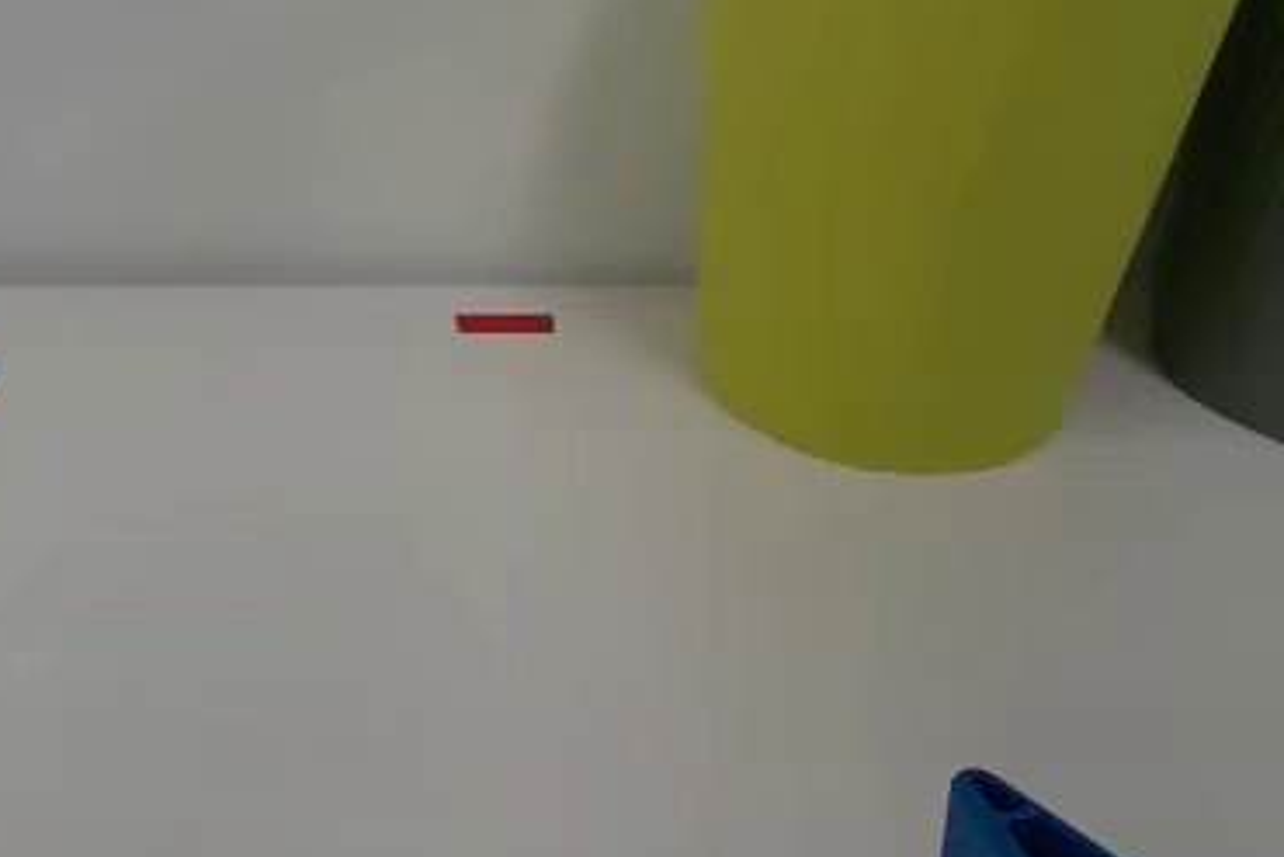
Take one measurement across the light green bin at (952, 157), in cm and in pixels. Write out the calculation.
True size ~ 16.6 cm
Opposite edges: (707, 118), (1179, 142)
Apparent size = sqrt((1179 - 707)**2 + (142 - 118)**2) = 473 px
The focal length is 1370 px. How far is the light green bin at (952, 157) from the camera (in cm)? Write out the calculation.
Depth = focal length * true size / apparent size = 1370 * 16.6 / 473 = 48.1 cm
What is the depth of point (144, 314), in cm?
65.0
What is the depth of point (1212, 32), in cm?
45.4
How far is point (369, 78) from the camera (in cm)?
62.6
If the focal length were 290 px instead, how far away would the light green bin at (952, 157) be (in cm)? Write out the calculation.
Depth = focal length * true size / apparent size = 290 * 16.6 / 473 = 10.2 cm
